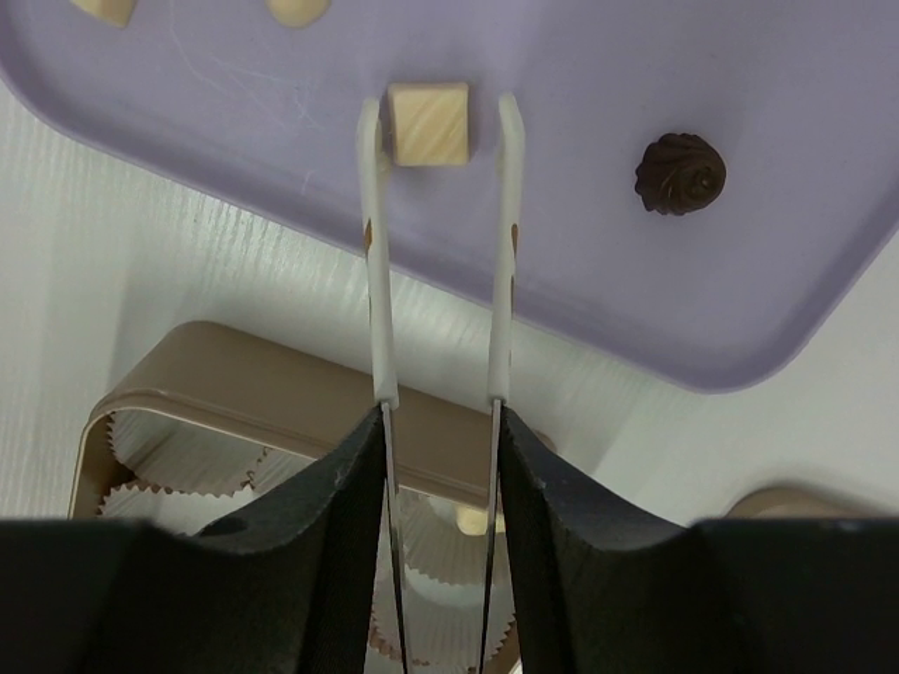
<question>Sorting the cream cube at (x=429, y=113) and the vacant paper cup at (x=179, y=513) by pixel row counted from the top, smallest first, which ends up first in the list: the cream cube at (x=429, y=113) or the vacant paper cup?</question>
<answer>The cream cube.</answer>
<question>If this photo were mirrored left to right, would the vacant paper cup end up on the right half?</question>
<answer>Yes.</answer>
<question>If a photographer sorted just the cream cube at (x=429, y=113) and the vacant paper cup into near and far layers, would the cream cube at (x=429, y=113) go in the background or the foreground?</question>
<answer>The foreground.</answer>
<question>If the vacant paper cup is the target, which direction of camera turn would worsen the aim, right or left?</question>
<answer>Right.</answer>
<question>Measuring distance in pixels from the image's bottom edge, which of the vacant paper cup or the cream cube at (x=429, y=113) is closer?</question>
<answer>The vacant paper cup.</answer>
